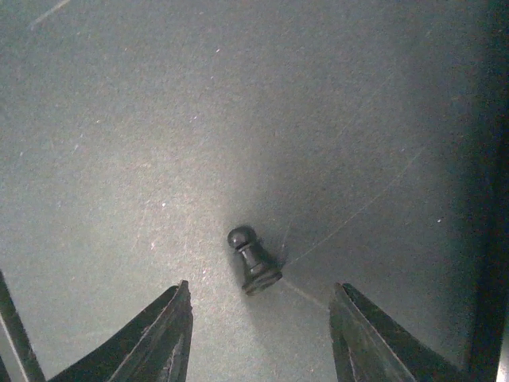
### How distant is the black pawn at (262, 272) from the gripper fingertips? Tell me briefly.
The black pawn at (262, 272) sits 0.6 inches from the gripper's fingertips.

